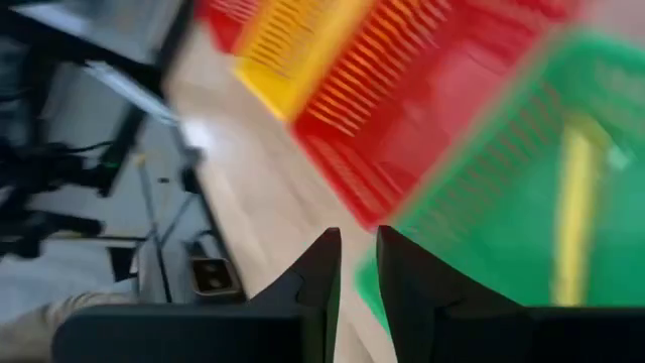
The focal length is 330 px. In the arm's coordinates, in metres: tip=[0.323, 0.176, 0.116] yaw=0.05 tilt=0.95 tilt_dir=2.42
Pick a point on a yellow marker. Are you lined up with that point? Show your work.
Yellow marker: at (574, 206)
Spot straight below the gripper: (479, 248)
Offset right in the picture: about 0.047 m
Offset up in the picture: about 0.019 m
Picture right, in the arm's axes = (cos(yaw), sin(yaw)) = (cos(0.05), sin(0.05)) = (0.999, 0.050)
Picture up, in the arm's axes = (-sin(yaw), cos(yaw)) = (-0.050, 0.999)
Move = offset right * picture right + offset up * picture up = 0.047 * (0.999, 0.050) + 0.019 * (-0.050, 0.999) = (0.046, 0.021) m
Goal = tip + move = (0.323, 0.176) + (0.046, 0.021) = (0.369, 0.197) m
Distance to move = sqrt(0.046^2 + 0.021^2) = 0.051 m
Lined up (within 0.02 m)? 0.051 >= 0.02, so no
